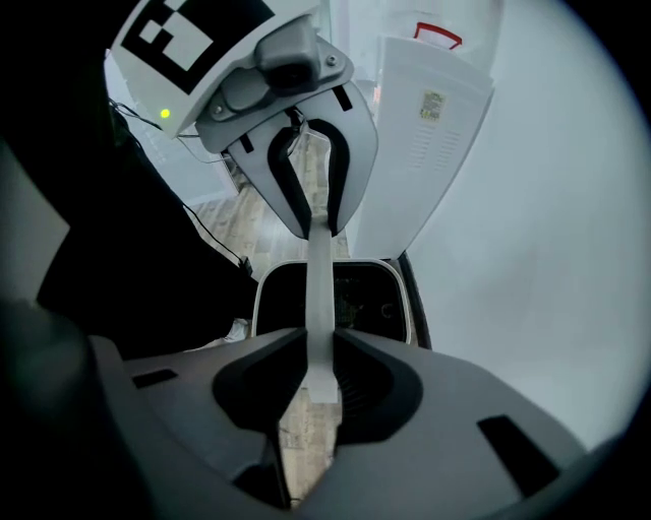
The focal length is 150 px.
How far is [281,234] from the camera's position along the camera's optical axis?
0.943 m

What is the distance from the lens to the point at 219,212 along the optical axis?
1106 millimetres

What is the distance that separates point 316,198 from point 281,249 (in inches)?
18.70

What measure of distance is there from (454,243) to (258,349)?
0.570 m

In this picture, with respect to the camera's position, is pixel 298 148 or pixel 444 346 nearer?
pixel 444 346

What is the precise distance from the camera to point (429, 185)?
406mm

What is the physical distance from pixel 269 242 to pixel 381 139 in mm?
800

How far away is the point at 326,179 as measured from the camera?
1199mm

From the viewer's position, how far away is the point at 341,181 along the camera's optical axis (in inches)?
3.90

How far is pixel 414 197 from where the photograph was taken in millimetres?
454

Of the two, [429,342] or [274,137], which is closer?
[274,137]

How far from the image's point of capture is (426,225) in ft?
1.811

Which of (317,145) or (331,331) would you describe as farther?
(317,145)

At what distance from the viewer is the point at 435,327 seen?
49.2 centimetres

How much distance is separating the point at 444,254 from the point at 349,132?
56.3cm

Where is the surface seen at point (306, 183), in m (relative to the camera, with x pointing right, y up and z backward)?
(-0.145, 0.608, -1.190)

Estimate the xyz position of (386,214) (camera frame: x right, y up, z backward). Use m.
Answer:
(0.227, 0.156, -0.533)
